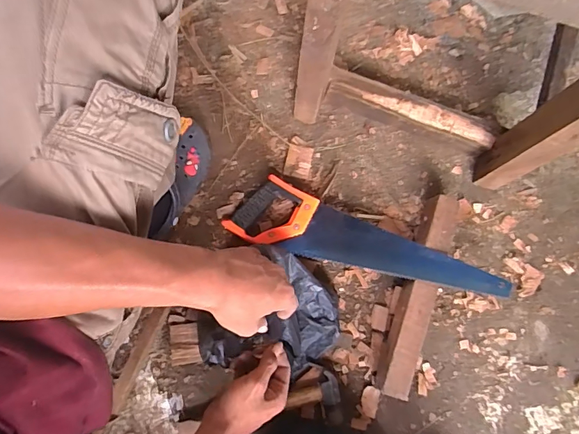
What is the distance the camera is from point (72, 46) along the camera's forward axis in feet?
0.937

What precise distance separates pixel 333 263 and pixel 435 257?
16.0 centimetres

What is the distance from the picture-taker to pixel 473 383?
0.695 meters

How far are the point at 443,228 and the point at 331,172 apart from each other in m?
0.203

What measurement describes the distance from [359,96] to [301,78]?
0.139 metres

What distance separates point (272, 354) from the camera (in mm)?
530

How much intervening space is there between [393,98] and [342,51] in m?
0.154

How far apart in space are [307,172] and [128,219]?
0.444 meters

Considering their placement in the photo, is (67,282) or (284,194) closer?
(67,282)

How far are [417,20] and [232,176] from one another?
0.471 meters

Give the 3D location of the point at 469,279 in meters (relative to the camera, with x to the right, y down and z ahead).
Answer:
(0.264, 0.093, 0.653)

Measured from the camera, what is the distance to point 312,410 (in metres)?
0.673

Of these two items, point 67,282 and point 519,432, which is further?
point 519,432

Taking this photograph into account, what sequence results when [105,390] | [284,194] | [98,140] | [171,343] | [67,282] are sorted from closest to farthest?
[67,282]
[98,140]
[105,390]
[171,343]
[284,194]

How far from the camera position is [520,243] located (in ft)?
2.435

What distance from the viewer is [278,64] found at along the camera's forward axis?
793mm

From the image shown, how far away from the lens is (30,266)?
10.25 inches

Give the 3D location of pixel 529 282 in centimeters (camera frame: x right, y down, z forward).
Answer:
(38.8, 10.7, 72.6)

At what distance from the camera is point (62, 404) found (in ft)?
1.008

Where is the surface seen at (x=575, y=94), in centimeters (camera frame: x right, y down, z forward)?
(33.6, -14.5, 53.1)

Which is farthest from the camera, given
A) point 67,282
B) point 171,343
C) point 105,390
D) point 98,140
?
point 171,343

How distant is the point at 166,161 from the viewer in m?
0.372

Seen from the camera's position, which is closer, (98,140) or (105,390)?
(98,140)
